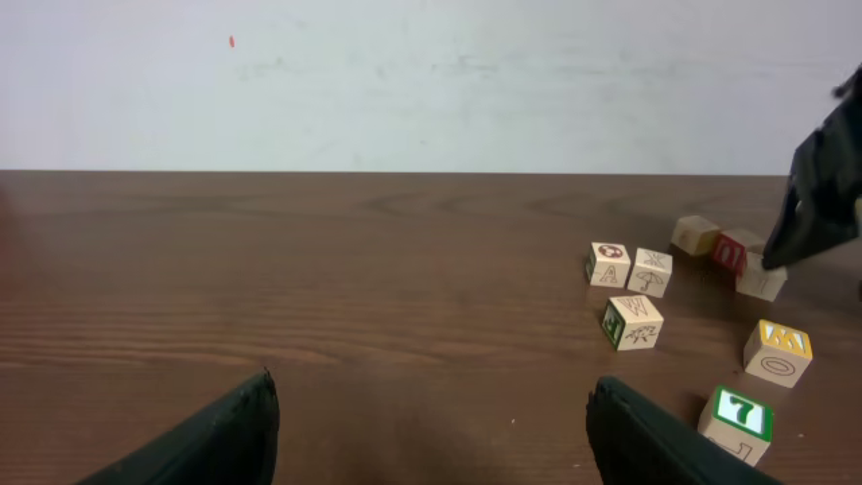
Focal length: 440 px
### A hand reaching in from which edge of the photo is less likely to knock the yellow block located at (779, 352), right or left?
left

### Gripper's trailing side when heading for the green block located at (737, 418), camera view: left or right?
left

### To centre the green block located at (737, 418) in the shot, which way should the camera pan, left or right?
right

